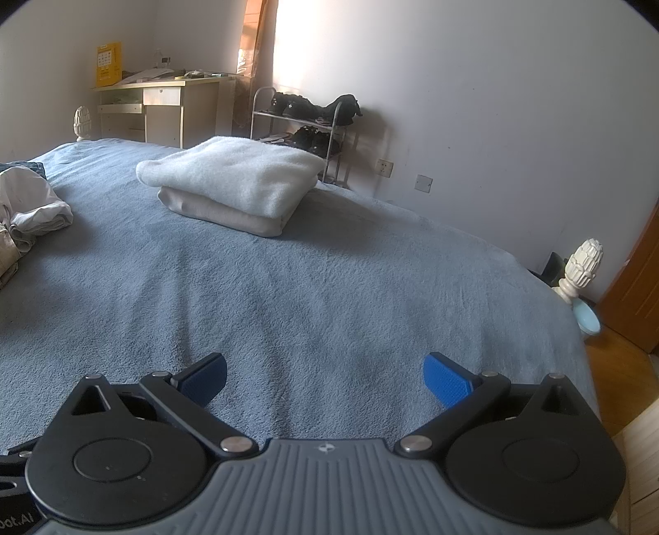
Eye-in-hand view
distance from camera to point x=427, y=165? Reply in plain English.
Point x=427, y=165 appears at a camera distance of 1.474m.
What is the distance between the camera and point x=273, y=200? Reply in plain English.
The camera is separated from point x=273, y=200 by 0.447m.
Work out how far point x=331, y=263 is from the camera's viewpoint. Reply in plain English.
In camera coordinates, point x=331, y=263 has a depth of 0.456m.
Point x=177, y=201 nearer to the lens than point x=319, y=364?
No
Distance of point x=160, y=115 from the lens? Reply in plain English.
As far as I can tell, point x=160, y=115 is 1.284m from the camera.
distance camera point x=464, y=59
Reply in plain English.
From the viewpoint of this photo, point x=464, y=59 is 1.075m away.
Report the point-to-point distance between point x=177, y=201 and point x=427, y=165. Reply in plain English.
The distance from point x=177, y=201 to point x=427, y=165 is 1.362m.
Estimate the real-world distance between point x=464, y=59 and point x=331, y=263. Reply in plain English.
In the real scene, point x=464, y=59 and point x=331, y=263 are separated by 1.383m, point to point.
